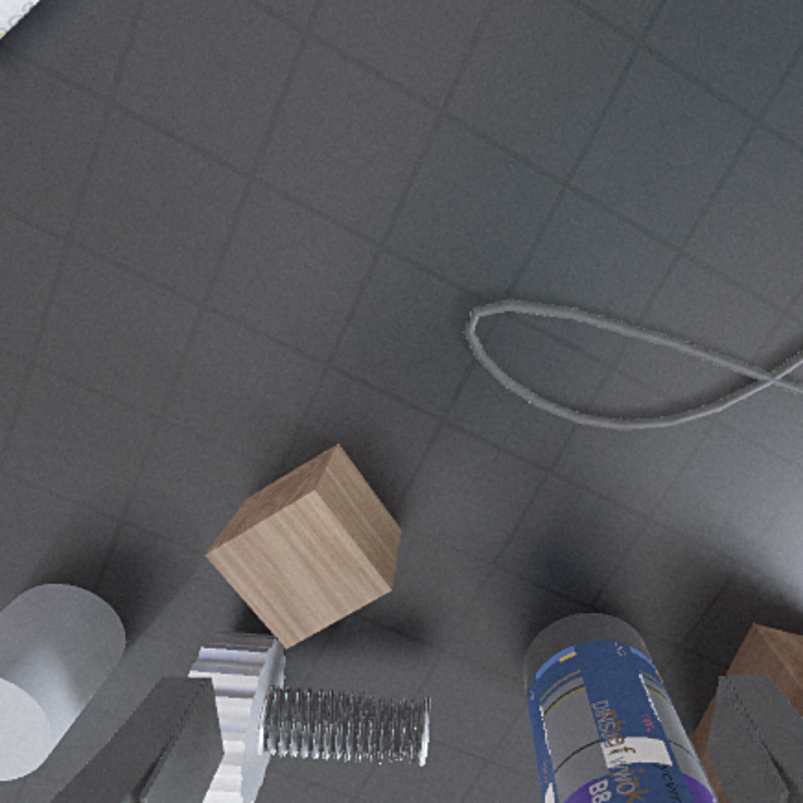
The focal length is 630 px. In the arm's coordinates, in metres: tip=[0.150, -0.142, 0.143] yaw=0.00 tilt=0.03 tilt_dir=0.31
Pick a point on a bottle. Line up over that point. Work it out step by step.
Bottle: at (619, 765)
Where the gripper would land: (462, 552)
Error right in the image ≈ 0.037 m
Error up in the image ≈ -0.024 m
Image right, in the arm's axes = (cos(yaw), sin(yaw)) = (cos(0.00), sin(0.00)) = (1.000, 0.000)
Image up, in the arm's axes = (-sin(yaw), cos(yaw)) = (0.000, 1.000)
Move = error right × image right + error up × image up = 0.037 × (1.000, 0.000) + (-0.024) × (0.000, 1.000) = (0.037, -0.024) m
Goal = tip + move = (0.150, -0.142) + (0.037, -0.024) = (0.187, -0.166) m
Length of the move = √(0.037² + (-0.024)²) = 0.044 m
Lined up before the move (within 0.02 m)? 0.044 ≥ 0.02, so no
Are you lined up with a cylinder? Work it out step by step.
Cylinder: at (15, 684)
Where the gripper would land: (462, 552)
Error right in the image ≈ -0.116 m
Error up in the image ≈ -0.014 m
Image right, in the arm's axes = (cos(yaw), sin(yaw)) = (cos(0.00), sin(0.00)) = (1.000, 0.000)
Image up, in the arm's axes = (-sin(yaw), cos(yaw)) = (0.000, 1.000)
Move = error right × image right + error up × image up = -0.116 × (1.000, 0.000) + (-0.014) × (0.000, 1.000) = (-0.116, -0.014) m
Goal = tip + move = (0.150, -0.142) + (-0.116, -0.014) = (0.034, -0.156) m
Length of the move = √((-0.116)² + (-0.014)²) = 0.117 m
Lined up (within 0.02 m)? 0.117 ≥ 0.02, so no
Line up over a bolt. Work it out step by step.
Bolt: at (291, 717)
Where the gripper would land: (462, 552)
Error right in the image ≈ -0.050 m
Error up in the image ≈ -0.036 m
Image right, in the arm's axes = (cos(yaw), sin(yaw)) = (cos(0.00), sin(0.00)) = (1.000, 0.000)
Image up, in the arm's axes = (-sin(yaw), cos(yaw)) = (0.000, 1.000)
Move = error right × image right + error up × image up = -0.050 × (1.000, 0.000) + (-0.036) × (0.000, 1.000) = (-0.050, -0.036) m
Goal = tip + move = (0.150, -0.142) + (-0.050, -0.036) = (0.100, -0.178) m
Length of the move = √((-0.050)² + (-0.036)²) = 0.062 m
Lined up before the move (within 0.02 m)? 0.062 ≥ 0.02, so no
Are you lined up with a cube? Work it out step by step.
Cube: at (310, 547)
Where the gripper would land: (462, 552)
Error right in the image ≈ -0.039 m
Error up in the image ≈ 0.021 m
Image right, in the arm's axes = (cos(yaw), sin(yaw)) = (cos(0.00), sin(0.00)) = (1.000, 0.000)
Image up, in the arm's axes = (-sin(yaw), cos(yaw)) = (0.000, 1.000)
Move = error right × image right + error up × image up = -0.039 × (1.000, 0.000) + 0.021 × (0.000, 1.000) = (-0.039, 0.021) m
Goal = tip + move = (0.150, -0.142) + (-0.039, 0.021) = (0.111, -0.121) m
Length of the move = √((-0.039)² + 0.021²) = 0.044 m
Lined up (within 0.02 m)? 0.044 ≥ 0.02, so no
